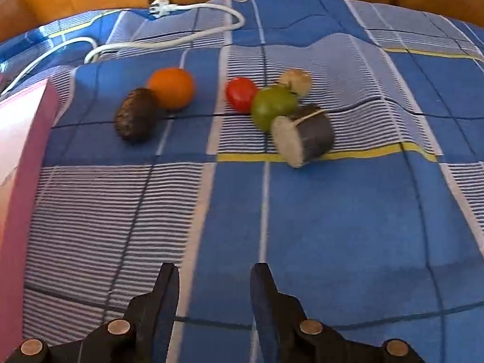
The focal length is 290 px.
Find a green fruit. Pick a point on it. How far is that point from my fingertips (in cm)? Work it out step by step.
Where the fingertips would meet: pixel (215, 273), depth: about 12.9 cm
Green fruit: pixel (274, 101), depth: about 18.4 cm
Forward = object depth - fingertip depth = 18.4 - 12.9 = 5.5 cm
Right of the fingertips: about 3.9 cm
Down from the fingertips: about -9.6 cm
Straight-line distance = sqrt(forward^2 + right^2 + down^2) = sqrt(5.5^2 + 3.9^2 + (-9.6)^2) = 11.7 cm
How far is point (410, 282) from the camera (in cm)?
11.8
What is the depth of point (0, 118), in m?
0.28
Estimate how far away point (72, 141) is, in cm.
23.6
